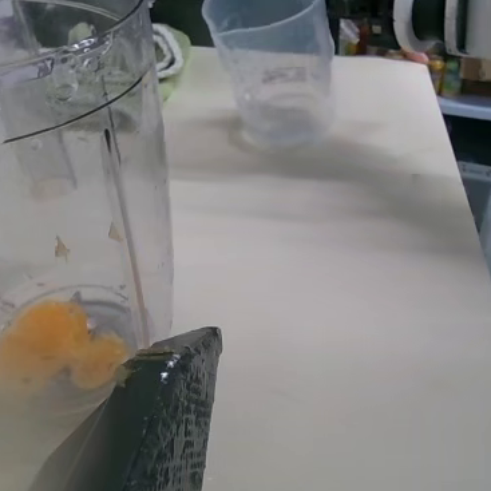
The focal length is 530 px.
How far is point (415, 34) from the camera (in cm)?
36.3
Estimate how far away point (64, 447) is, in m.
0.064
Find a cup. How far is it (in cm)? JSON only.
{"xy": [270, 55], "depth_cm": 37.7}
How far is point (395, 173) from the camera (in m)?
0.437
